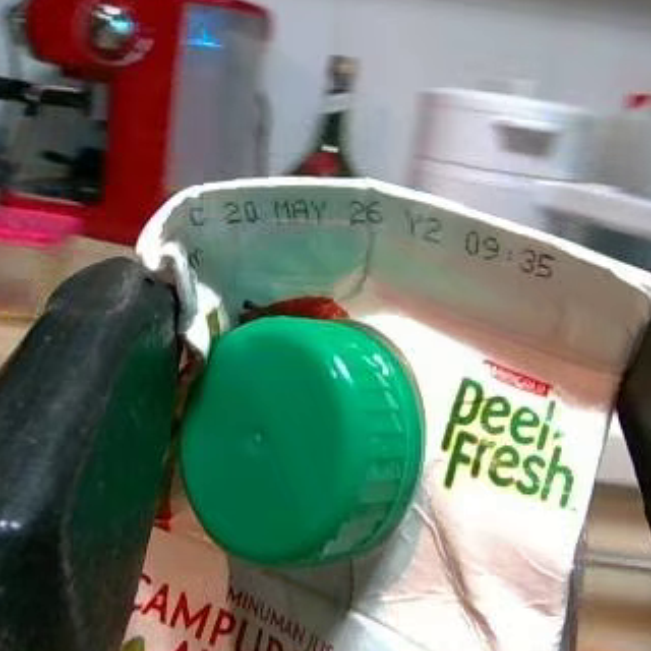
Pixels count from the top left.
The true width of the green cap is 0.026 m.
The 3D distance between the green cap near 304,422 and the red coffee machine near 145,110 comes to 0.804 m.
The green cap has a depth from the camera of 0.084 m.
